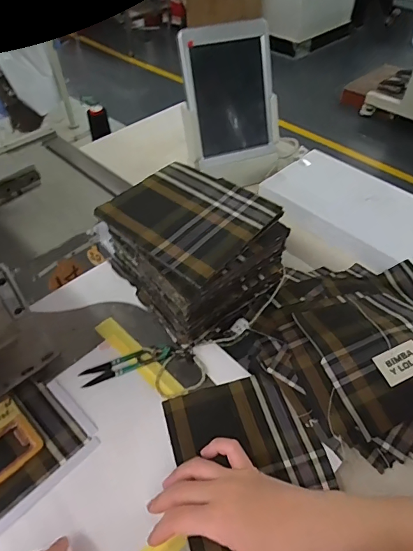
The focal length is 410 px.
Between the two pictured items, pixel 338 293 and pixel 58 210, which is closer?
pixel 338 293

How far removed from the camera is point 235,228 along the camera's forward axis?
455 mm

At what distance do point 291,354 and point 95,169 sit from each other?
514 mm

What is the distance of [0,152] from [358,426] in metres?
0.781

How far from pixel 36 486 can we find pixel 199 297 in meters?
0.239

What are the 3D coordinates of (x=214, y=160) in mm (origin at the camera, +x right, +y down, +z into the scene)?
(15, -213, 758)

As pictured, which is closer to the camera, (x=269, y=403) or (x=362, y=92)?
(x=269, y=403)

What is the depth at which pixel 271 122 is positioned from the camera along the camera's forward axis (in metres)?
0.706

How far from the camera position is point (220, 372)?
18.54 inches

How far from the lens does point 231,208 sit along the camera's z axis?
48.0 centimetres

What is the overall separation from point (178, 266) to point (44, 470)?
9.41 inches

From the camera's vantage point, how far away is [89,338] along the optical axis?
50.8cm

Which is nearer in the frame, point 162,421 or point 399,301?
point 162,421

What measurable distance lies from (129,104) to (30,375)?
252.2 cm

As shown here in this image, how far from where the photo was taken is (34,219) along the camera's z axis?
25.70 inches

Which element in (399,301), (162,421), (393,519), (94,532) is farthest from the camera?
(399,301)

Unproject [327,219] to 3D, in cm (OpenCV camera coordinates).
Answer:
(18.0, -8.3, 61.1)

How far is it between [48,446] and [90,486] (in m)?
0.061

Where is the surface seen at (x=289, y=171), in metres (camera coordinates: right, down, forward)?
(0.138, -0.173, 0.683)

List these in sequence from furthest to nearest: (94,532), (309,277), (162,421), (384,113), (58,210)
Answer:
(384,113) → (58,210) → (309,277) → (162,421) → (94,532)

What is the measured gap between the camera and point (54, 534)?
1.194 ft

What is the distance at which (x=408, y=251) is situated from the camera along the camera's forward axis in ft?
1.833

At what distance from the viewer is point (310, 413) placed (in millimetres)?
440
